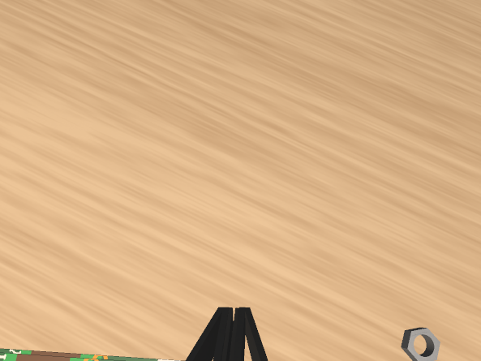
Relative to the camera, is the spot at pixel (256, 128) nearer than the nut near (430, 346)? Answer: No.
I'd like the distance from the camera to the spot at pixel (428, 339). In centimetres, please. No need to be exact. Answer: About 16 centimetres from the camera.
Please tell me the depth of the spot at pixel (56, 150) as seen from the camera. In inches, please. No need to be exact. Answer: Looks like 7 inches.
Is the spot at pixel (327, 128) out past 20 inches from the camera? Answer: No.
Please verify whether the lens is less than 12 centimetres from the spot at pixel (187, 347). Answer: No.
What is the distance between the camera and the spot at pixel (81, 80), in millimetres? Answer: About 197 millimetres.
